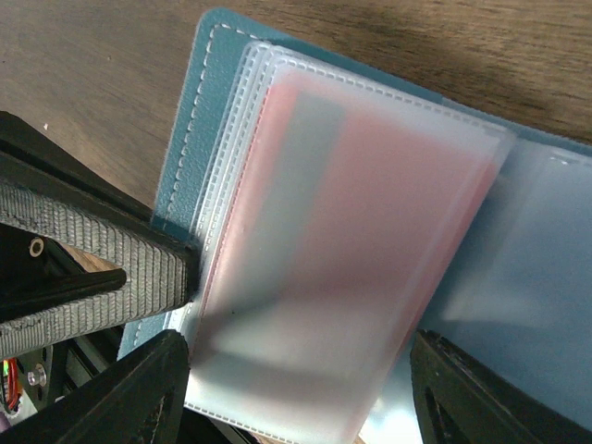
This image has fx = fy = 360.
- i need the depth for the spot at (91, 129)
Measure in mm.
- 202 mm
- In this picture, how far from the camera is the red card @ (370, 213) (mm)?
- 83 mm
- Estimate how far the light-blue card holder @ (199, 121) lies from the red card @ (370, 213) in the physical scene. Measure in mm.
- 45 mm
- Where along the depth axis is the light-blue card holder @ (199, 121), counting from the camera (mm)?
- 85 mm
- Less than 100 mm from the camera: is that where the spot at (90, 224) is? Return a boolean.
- true
